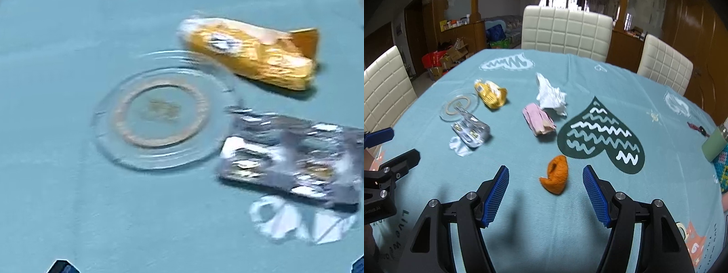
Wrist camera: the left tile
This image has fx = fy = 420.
**From the image, estimate how long the yellow wrapper at [257, 52] really is. Reply in plain English.**
8.2 cm end to end.

**Which lies at the greater depth: the yellow wrapper at [257, 52] or the silver blister pack at [294, 159]? Reply in plain English.**
The yellow wrapper lies farther out.

